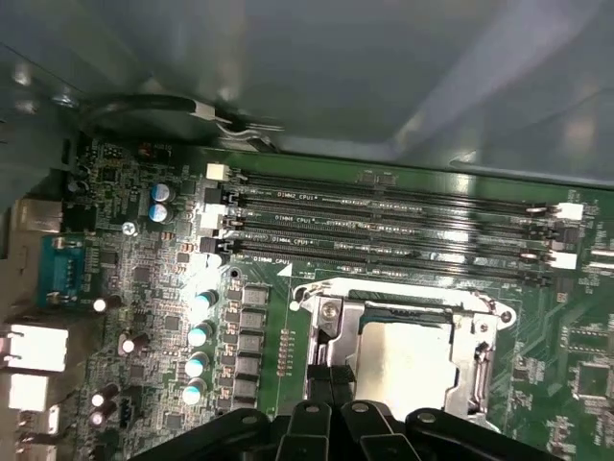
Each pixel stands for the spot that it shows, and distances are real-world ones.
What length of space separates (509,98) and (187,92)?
0.09 m

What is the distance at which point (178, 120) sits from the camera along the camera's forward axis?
0.14 metres

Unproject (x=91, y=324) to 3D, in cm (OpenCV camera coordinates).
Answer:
(-9.6, 3.9, 16.7)

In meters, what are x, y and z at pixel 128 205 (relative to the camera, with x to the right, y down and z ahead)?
(-0.083, -0.014, 0.176)

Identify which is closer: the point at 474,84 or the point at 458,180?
the point at 474,84

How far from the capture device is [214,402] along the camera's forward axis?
0.18 metres

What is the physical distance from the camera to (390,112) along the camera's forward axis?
11.7cm

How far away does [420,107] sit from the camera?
108 millimetres

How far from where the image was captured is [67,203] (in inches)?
6.17

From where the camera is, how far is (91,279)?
0.579 feet

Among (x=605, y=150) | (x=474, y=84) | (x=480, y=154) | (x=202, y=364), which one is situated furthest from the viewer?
(x=202, y=364)

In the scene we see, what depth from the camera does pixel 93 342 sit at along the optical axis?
0.566ft

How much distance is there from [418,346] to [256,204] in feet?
0.32

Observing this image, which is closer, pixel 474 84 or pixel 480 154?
pixel 474 84

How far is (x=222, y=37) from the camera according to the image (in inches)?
3.21

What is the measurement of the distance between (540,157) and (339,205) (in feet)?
0.27

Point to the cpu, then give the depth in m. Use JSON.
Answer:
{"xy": [403, 351], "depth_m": 0.169}

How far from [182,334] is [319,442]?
0.11 meters
